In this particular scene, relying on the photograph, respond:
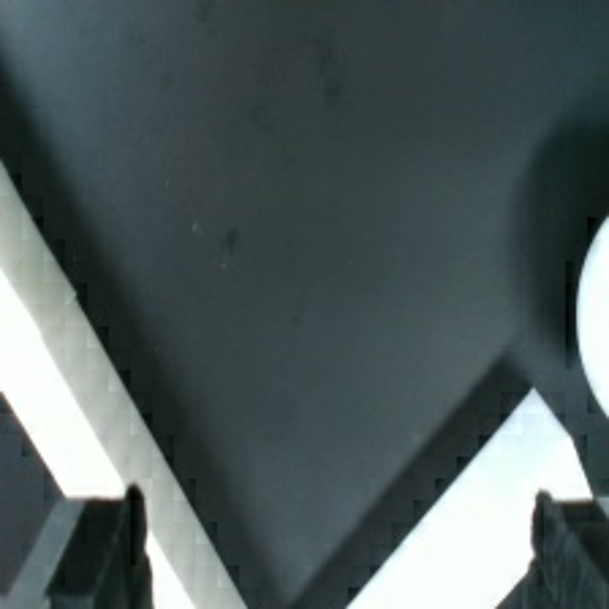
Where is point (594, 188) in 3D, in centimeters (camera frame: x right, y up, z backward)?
(12.8, 2.8, -19.3)

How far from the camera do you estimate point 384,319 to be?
199 mm

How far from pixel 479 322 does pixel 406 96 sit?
6.9 cm

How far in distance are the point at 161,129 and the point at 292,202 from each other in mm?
57

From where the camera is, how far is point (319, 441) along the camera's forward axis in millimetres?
207

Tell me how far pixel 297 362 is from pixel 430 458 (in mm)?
72

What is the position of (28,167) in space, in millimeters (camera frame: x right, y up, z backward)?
(-118, 31, -181)

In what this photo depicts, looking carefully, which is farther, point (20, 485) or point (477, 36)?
point (20, 485)

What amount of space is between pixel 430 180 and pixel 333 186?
43mm

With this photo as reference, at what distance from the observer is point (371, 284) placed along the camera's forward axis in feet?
0.641

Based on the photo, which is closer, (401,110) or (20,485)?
(401,110)

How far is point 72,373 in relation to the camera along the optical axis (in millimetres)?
178

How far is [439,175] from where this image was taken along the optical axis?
0.189 metres

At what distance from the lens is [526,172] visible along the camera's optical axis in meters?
0.190

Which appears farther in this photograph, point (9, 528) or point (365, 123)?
point (9, 528)

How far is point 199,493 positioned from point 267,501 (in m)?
0.033

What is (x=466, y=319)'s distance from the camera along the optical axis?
20.0cm

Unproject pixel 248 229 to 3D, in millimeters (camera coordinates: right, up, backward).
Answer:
(-27, 17, -189)

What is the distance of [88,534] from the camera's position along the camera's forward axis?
7.3 cm

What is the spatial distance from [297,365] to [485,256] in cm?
9.0

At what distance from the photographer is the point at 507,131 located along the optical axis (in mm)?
187
